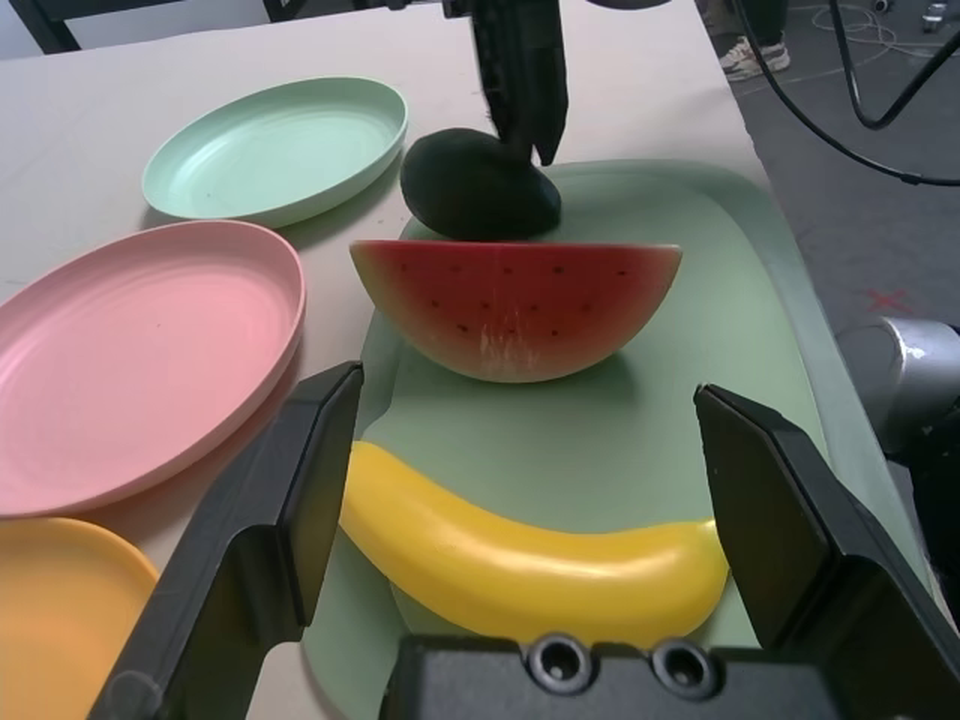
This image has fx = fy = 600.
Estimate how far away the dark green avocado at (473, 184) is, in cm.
33.0
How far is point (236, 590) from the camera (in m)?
0.08
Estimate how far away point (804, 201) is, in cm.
159.3
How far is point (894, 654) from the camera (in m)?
0.07
